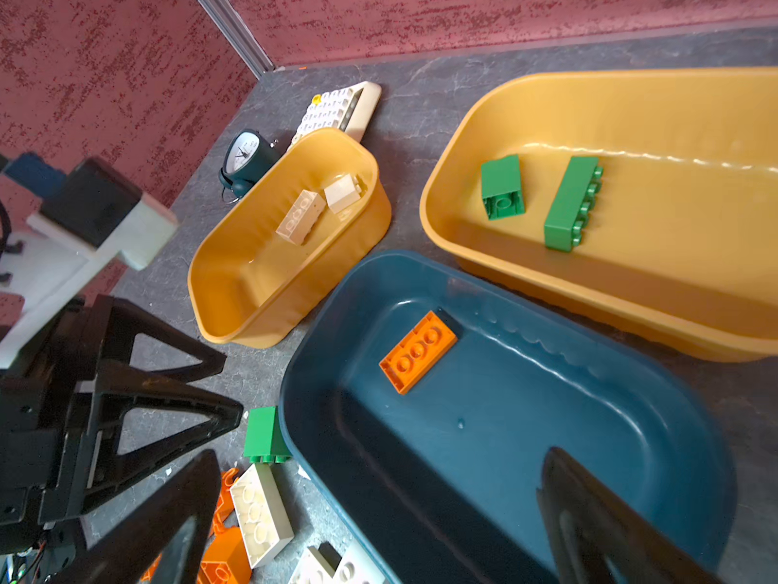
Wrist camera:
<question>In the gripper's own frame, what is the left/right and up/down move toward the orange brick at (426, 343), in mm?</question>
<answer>You'd move 42 millimetres right and 74 millimetres down.</answer>
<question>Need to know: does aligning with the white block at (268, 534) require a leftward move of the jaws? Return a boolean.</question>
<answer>true</answer>
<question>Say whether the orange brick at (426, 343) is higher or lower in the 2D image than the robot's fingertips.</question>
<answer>The orange brick at (426, 343) is higher in the 2D image.</answer>
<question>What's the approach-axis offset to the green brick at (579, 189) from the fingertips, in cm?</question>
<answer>About 19.0 centimetres along the axis.</answer>
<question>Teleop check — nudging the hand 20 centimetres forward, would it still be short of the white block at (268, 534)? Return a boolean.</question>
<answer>false</answer>
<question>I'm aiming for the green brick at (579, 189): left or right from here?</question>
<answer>Right, no doubt.</answer>
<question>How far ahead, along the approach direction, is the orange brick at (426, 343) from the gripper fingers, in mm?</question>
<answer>Around 163 millimetres to go.</answer>
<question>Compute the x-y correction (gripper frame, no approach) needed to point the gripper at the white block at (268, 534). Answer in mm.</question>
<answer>Move 87 millimetres left and 197 millimetres down.</answer>
